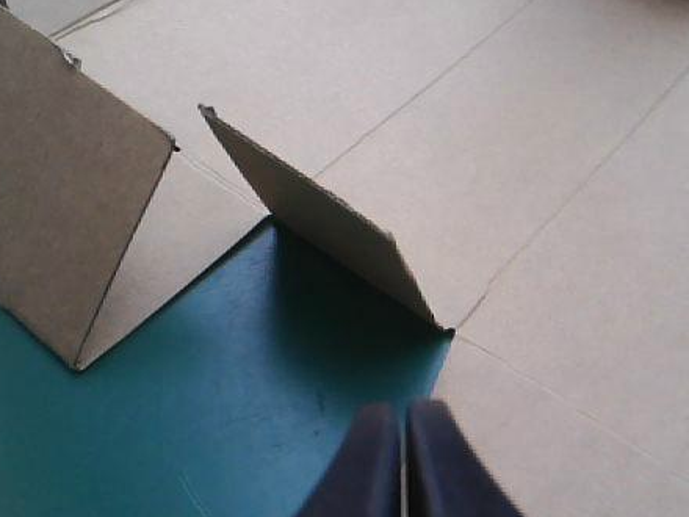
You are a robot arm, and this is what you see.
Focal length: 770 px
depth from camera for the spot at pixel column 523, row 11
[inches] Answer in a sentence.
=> The distance from the camera to the spot at pixel column 523, row 11 is 17.4 inches.
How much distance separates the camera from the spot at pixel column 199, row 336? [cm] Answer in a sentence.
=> The depth of the spot at pixel column 199, row 336 is 31.7 centimeters.
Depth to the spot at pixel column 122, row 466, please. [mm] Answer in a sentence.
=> In camera coordinates, the spot at pixel column 122, row 466 has a depth of 285 millimeters.
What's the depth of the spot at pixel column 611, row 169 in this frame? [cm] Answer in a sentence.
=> From the viewpoint of this photo, the spot at pixel column 611, row 169 is 36.3 centimeters away.
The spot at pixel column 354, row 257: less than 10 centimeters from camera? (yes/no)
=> No.
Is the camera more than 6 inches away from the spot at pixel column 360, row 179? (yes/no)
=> Yes.
